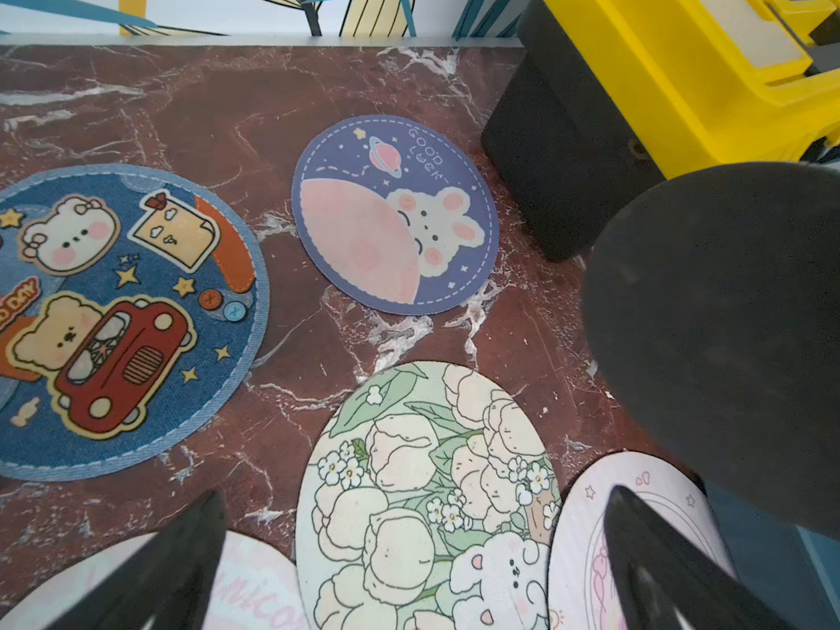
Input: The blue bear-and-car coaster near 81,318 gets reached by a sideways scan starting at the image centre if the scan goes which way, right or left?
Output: left
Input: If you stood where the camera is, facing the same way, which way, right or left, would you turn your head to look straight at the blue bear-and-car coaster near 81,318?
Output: left
